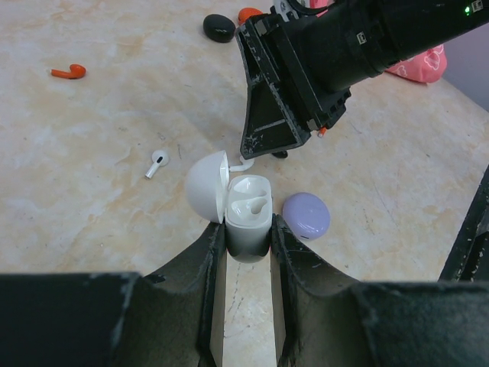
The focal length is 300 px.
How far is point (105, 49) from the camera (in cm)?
35.6
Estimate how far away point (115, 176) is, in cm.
27.1
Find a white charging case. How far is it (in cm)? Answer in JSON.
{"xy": [241, 202], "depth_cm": 12.9}
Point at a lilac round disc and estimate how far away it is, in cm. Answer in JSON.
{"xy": [306, 214], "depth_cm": 29.2}
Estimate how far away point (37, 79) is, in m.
0.30
